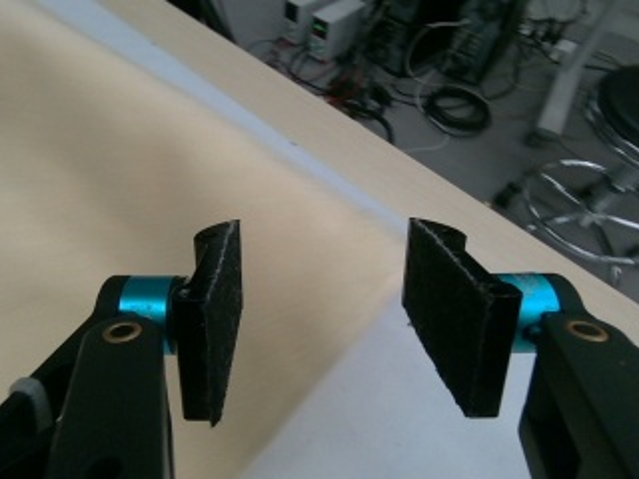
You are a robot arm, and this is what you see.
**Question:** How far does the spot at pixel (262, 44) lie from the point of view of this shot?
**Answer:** about 160.9 cm

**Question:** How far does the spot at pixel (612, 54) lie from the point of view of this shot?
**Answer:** about 171.7 cm

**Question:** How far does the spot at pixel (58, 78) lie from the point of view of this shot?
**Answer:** about 37.1 cm

